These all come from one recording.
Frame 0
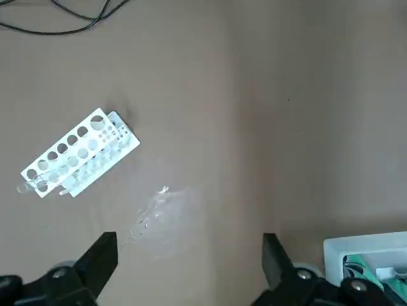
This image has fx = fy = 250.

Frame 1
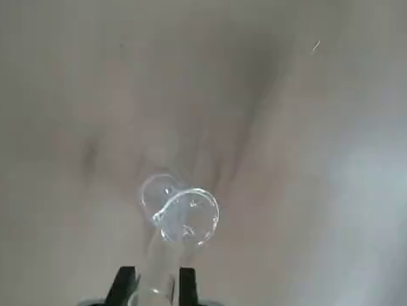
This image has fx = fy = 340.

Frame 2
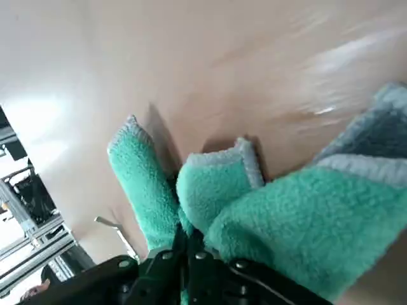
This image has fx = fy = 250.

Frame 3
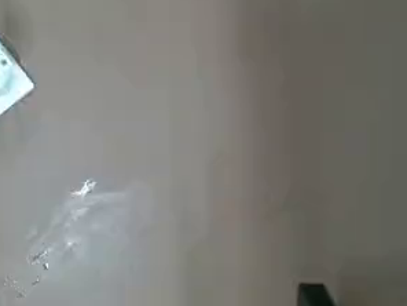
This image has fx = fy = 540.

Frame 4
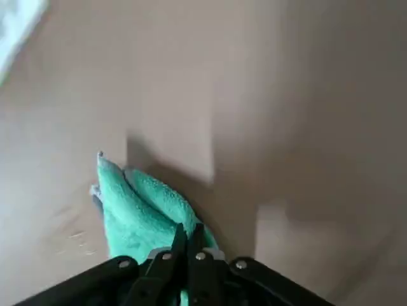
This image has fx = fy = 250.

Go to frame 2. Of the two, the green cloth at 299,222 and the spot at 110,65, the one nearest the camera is the green cloth at 299,222.
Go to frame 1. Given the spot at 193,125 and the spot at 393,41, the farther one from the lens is the spot at 393,41.
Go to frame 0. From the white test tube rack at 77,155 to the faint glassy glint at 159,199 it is 216mm.
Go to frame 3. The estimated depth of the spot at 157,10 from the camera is 578mm.
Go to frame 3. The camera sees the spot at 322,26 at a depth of 593mm.
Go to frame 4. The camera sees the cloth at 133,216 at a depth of 159mm.
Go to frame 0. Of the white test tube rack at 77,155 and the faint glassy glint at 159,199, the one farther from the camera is the faint glassy glint.
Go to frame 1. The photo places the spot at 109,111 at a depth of 257mm.
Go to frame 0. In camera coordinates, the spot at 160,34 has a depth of 573mm.
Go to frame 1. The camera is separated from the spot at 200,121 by 296mm.
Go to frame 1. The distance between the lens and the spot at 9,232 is 240mm.
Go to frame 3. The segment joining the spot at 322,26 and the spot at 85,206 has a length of 335mm.
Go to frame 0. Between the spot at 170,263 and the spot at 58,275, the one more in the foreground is the spot at 58,275.
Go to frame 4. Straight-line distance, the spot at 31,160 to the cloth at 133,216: 147mm.
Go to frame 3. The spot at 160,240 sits 628mm from the camera.
